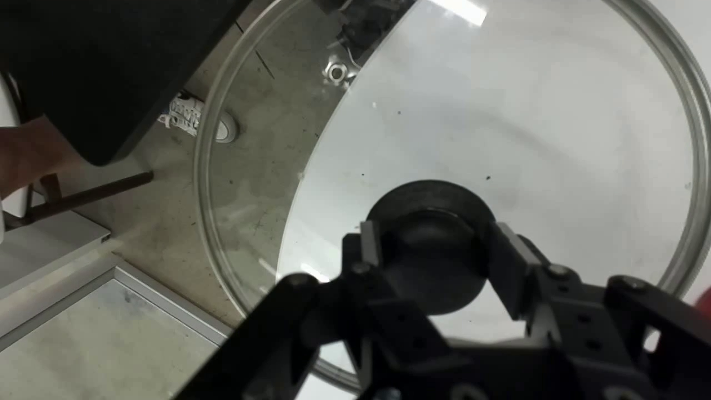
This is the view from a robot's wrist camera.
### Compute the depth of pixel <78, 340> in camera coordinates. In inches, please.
73.7 in.

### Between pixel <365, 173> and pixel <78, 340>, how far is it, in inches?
83.4 in.

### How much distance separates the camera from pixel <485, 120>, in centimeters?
27.8 cm.

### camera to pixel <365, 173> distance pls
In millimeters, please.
319 mm.

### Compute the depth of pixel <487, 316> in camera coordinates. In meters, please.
0.340 m.

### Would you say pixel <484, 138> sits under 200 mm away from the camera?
No.

